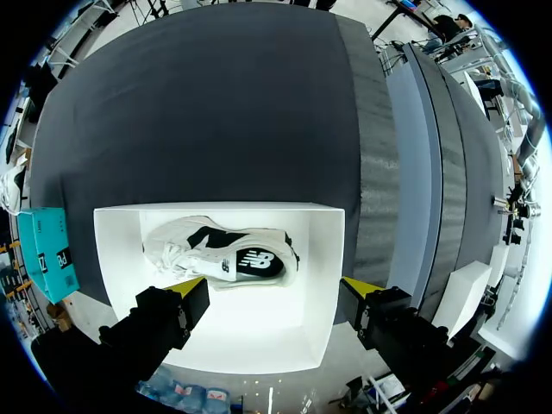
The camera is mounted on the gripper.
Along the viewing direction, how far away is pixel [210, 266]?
257 millimetres

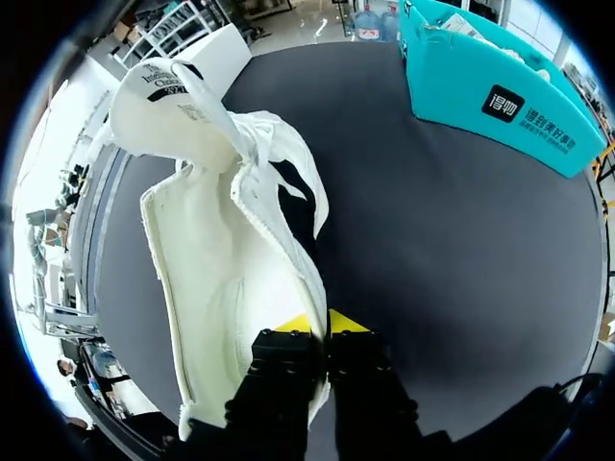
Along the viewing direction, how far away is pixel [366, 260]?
215 millimetres

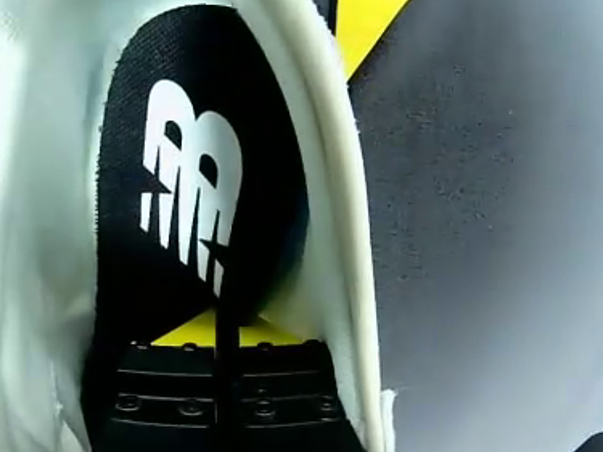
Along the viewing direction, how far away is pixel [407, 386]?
150 millimetres

